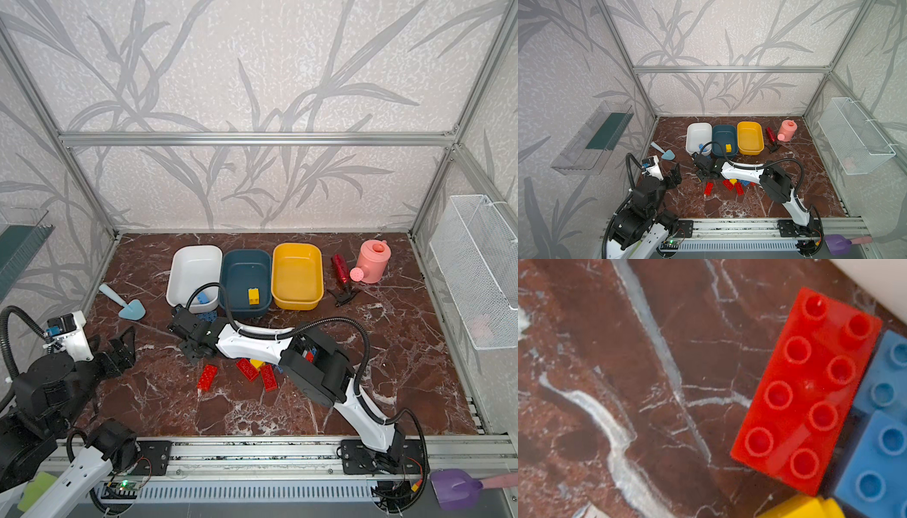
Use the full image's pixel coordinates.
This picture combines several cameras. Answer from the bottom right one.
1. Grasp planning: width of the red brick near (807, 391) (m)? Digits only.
0.032
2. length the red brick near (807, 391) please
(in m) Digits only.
0.064
